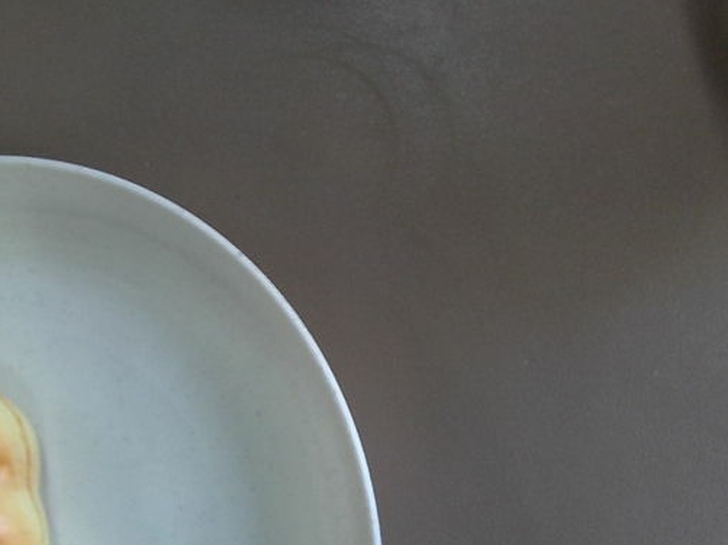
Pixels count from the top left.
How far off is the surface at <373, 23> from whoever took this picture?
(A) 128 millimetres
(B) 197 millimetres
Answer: (B) 197 millimetres
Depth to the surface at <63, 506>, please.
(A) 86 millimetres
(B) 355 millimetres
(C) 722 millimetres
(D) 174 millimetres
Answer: (D) 174 millimetres
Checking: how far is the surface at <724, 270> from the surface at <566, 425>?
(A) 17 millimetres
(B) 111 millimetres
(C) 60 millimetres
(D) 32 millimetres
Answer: (C) 60 millimetres
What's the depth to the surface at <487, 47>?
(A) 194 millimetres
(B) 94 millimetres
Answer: (A) 194 millimetres
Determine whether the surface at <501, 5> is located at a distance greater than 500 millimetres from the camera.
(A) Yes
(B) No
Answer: (B) No
